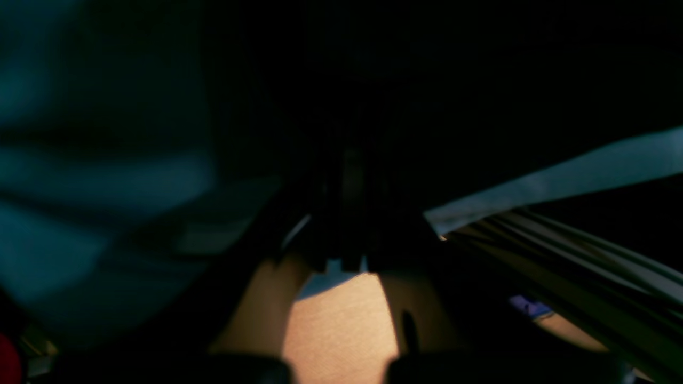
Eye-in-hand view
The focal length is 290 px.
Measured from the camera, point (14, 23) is 0.078 m away.
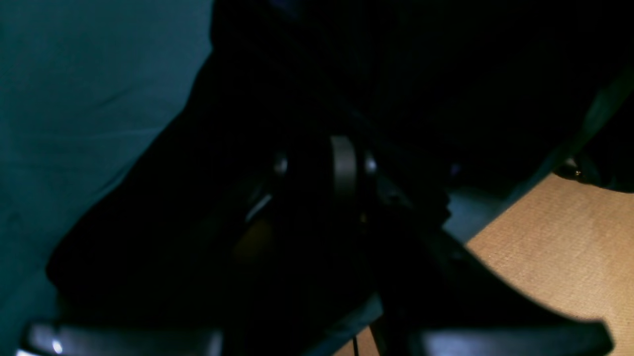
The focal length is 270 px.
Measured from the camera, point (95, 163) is 0.181 m away.
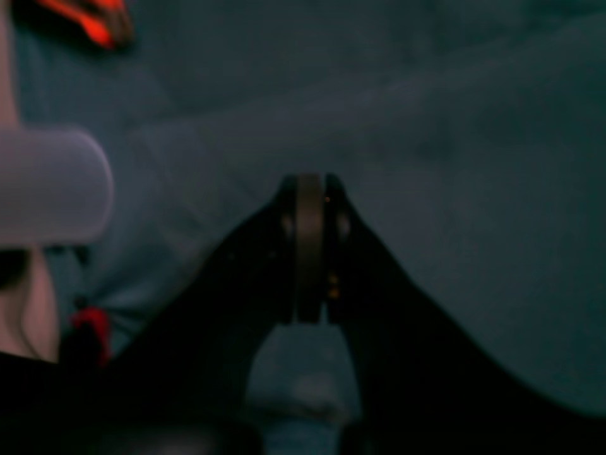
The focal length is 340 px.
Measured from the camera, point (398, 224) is 0.148 m away.
